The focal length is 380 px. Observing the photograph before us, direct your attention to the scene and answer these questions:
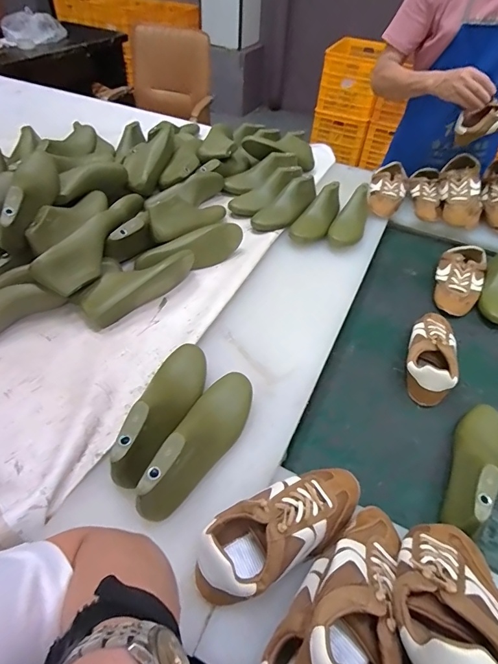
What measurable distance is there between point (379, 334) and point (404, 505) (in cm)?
36.2

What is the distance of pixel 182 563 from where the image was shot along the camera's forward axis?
47.7 cm

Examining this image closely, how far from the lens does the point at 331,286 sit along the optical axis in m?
0.875

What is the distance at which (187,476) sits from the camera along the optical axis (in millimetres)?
517

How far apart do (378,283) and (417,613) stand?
2.375 feet

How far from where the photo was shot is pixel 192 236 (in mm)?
842

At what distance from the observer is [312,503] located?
0.490m

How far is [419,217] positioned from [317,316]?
0.533 meters

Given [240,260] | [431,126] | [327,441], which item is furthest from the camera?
[431,126]

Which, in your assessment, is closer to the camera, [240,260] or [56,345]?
[56,345]

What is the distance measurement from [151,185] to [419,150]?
883 millimetres

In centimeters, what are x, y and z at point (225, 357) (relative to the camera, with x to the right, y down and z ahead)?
(-4.4, 4.7, 70.1)

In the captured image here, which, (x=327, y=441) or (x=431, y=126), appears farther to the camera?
(x=431, y=126)

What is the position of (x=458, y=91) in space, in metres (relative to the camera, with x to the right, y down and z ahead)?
(0.529, -0.606, 0.958)

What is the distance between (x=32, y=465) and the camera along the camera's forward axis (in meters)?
0.546

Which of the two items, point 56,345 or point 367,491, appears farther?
point 56,345

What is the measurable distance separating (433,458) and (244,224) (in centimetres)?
70.8

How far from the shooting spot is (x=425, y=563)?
41.1cm

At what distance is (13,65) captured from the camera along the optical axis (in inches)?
74.35

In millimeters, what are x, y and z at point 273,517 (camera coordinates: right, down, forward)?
(30, 223, 457)

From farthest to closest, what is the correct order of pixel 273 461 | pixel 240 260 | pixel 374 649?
pixel 240 260 → pixel 273 461 → pixel 374 649

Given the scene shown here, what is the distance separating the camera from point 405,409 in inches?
27.88

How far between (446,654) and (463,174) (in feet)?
3.664
